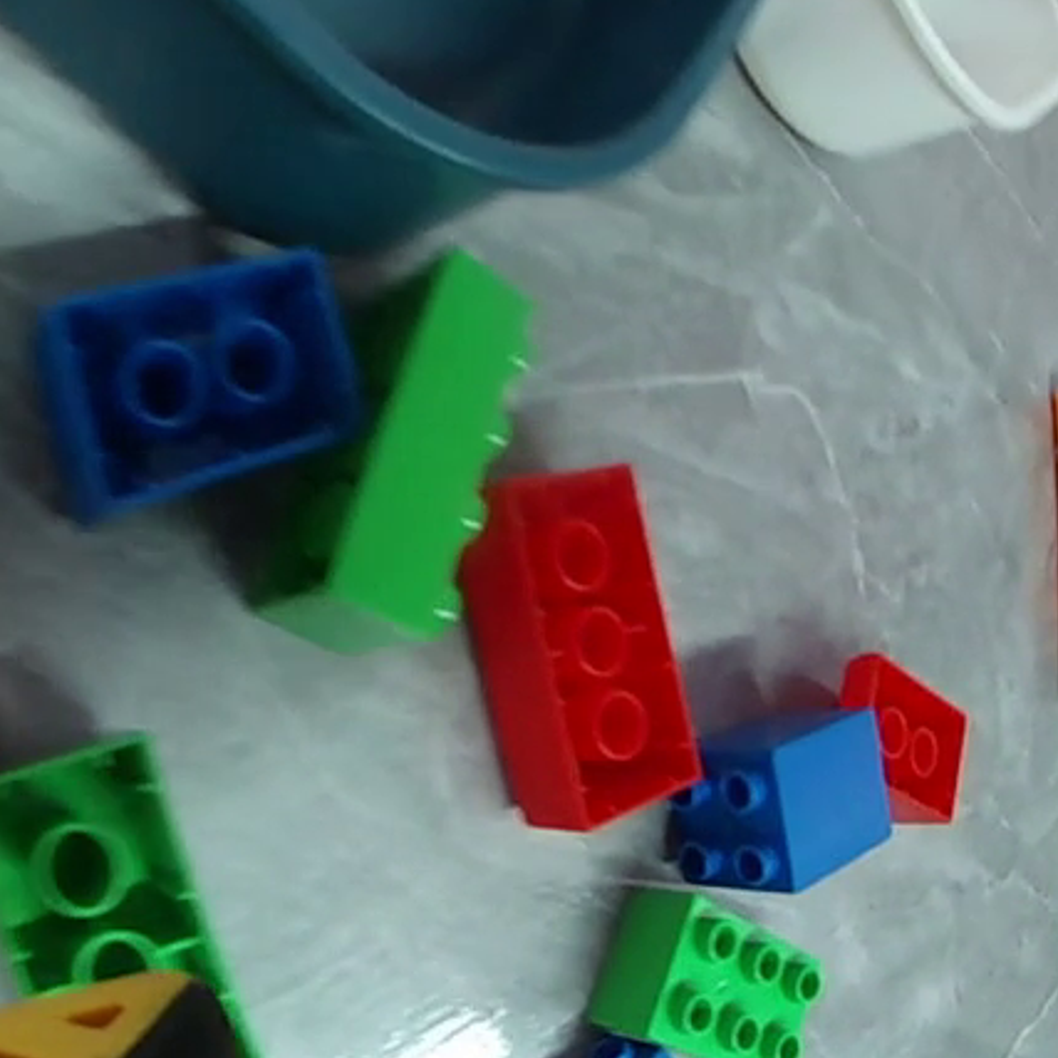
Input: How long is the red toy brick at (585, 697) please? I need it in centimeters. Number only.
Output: 6
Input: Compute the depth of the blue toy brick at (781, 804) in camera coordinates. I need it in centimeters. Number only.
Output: 21
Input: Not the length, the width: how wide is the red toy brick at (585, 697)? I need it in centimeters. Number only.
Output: 4
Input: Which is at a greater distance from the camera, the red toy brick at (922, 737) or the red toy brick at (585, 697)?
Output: red toy brick at (922, 737)
